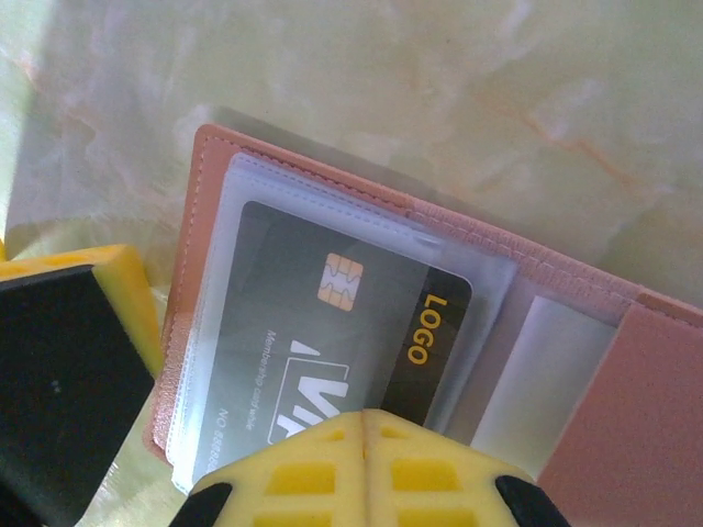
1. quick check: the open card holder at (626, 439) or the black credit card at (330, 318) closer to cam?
open card holder
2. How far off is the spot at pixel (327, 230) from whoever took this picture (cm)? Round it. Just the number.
10
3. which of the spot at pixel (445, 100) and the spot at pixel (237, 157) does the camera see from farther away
spot at pixel (237, 157)
